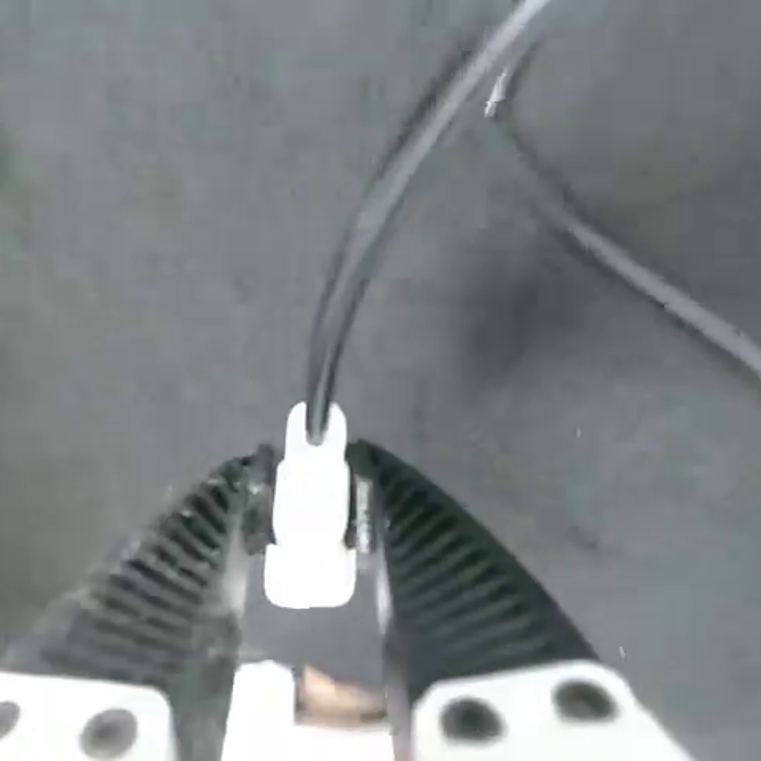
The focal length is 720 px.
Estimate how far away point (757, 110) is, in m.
0.14
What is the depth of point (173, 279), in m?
0.17
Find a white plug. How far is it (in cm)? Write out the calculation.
Position in the image: (308, 562)
Endpoints: (273, 505), (349, 505)
Size in the image = 349 - 273 = 76 px
Real size ≈ 1.3 cm
Distance = focal length · real size / size in the image = 720 · 1.3 / 76 = 12.3 cm
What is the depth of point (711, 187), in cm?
14.7
